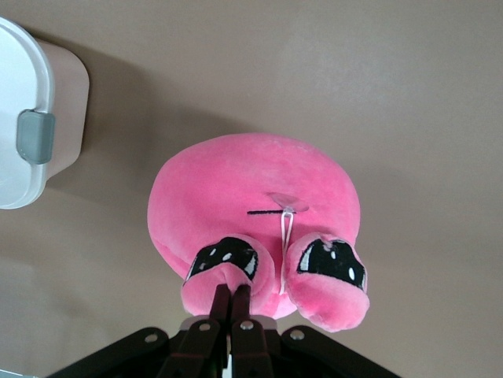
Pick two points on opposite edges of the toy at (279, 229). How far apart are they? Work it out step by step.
Physical size ~ 16.6 cm
Edges: (148, 214), (355, 239)
Apparent size = sqrt((355 - 148)**2 + (239 - 214)**2) = 209 px
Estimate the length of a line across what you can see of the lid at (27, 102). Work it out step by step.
Physical size ~ 21.5 cm
Edges: (27, 32), (27, 204)
Apparent size = 204 - 32 = 172 px
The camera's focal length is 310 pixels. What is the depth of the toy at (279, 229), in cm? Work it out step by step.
Depth = focal length * physical size / apparent size = 310 * 16.6 / 209 = 24.6 cm
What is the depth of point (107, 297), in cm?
64.2
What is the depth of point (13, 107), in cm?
35.7
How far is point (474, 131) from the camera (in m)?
0.488
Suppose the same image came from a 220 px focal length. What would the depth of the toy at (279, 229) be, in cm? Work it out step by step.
Depth = focal length * physical size / apparent size = 220 * 16.6 / 209 = 17.5 cm
